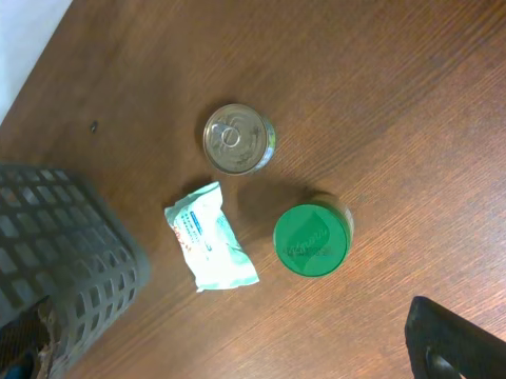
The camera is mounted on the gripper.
Q1. For the pale green packet at (x=215, y=258) to have a larger x coordinate than the green-lidded jar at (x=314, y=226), which way must the x-axis increase across the image: right or left?
A1. left

Q2. If the gripper moved right, as seen from its wrist camera, would that carry it toward the green-lidded jar?
A2. yes

